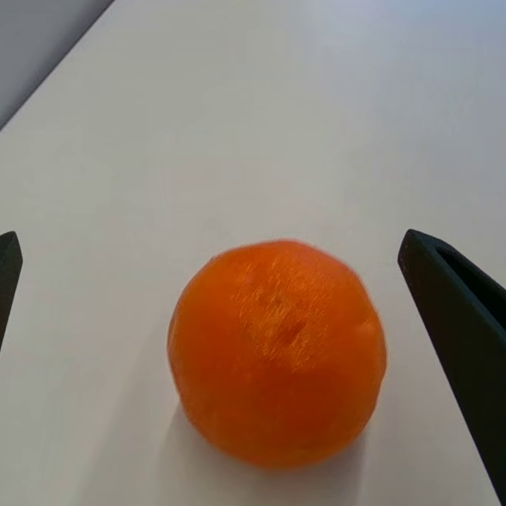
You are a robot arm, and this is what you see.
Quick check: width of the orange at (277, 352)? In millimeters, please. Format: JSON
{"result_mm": 67}
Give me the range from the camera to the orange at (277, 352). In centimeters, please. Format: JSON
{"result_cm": 14.5}
